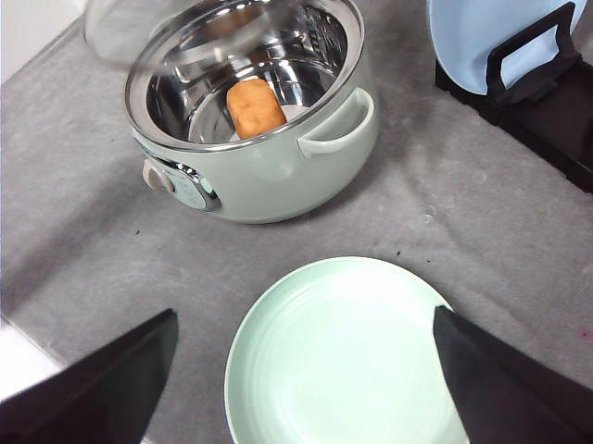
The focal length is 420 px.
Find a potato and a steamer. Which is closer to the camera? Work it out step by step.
Potato: at (257, 105), depth ≈ 41.0 cm
Steamer: at (306, 166), depth ≈ 36.6 cm
Comparison: 36.6 < 41.0
Closer to the camera: steamer
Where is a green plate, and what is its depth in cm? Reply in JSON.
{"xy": [343, 355], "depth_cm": 35.7}
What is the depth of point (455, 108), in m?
0.48
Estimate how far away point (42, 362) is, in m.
0.43
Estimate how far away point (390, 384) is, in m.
0.34
